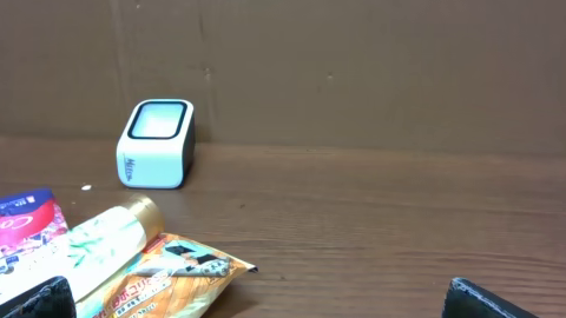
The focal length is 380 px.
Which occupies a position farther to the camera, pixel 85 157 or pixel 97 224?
pixel 85 157

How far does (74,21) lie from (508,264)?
0.667 m

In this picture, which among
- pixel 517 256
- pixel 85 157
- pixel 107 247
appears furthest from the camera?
pixel 85 157

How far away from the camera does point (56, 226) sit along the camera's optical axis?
12.92 inches

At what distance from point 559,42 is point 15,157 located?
0.828 m

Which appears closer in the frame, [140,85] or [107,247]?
[107,247]

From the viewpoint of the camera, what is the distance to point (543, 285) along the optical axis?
359 mm

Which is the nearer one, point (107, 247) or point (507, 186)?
point (107, 247)

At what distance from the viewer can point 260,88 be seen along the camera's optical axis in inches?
23.89

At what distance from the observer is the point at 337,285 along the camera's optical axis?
0.352m

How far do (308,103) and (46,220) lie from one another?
402 millimetres

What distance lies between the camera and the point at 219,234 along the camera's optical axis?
0.419 metres

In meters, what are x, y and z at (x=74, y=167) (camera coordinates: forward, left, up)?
(0.562, 0.319, -0.014)

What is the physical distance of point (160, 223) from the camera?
1.216 ft

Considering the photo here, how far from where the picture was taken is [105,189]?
504 millimetres

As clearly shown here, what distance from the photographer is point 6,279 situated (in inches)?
10.97

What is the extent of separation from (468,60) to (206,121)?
1.335ft

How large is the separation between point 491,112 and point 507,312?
0.589m

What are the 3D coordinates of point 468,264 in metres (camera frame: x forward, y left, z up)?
(0.383, -0.179, -0.102)

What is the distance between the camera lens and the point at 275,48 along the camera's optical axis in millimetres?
578

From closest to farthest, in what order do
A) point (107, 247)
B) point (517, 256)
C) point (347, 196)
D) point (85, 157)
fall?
point (107, 247)
point (517, 256)
point (347, 196)
point (85, 157)

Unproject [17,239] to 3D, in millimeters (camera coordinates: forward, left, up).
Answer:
(309, 227, -69)

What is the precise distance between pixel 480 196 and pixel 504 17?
24.7cm
